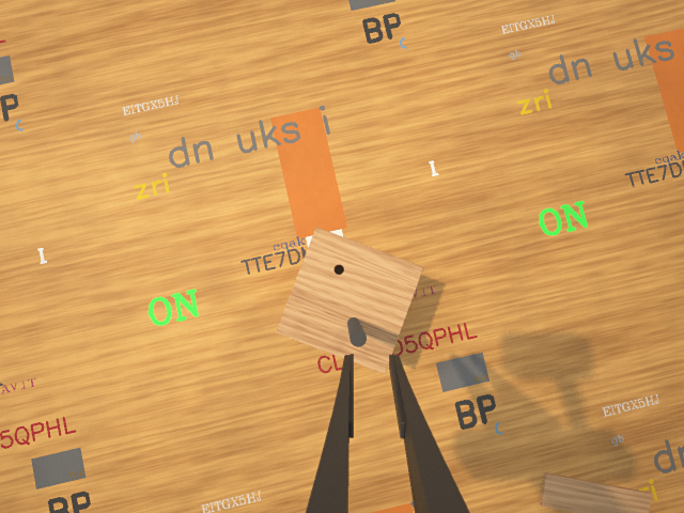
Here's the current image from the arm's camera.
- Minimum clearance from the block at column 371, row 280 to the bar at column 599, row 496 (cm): 19
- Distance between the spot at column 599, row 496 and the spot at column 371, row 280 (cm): 30
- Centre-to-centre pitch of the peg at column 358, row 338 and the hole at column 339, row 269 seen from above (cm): 4
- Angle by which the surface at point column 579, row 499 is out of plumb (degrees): 90
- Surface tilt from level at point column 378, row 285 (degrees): 0
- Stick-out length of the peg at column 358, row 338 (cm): 6
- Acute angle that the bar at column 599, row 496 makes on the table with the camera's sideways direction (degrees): 11
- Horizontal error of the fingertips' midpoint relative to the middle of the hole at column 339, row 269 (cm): 4
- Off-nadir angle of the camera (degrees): 3
